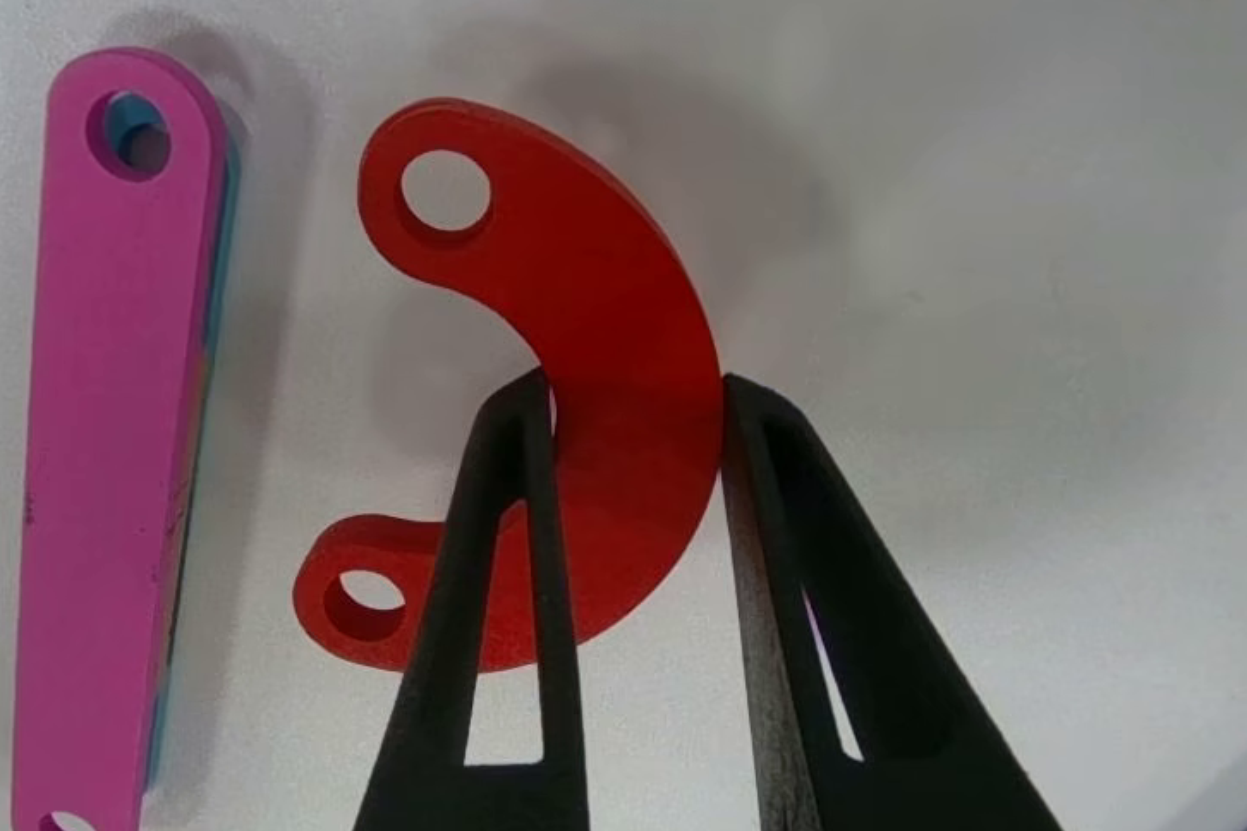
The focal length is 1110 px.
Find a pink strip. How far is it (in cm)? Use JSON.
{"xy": [126, 220], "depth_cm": 12.7}
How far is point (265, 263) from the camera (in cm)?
14.0
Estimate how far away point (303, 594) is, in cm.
14.0
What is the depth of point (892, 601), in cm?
9.3
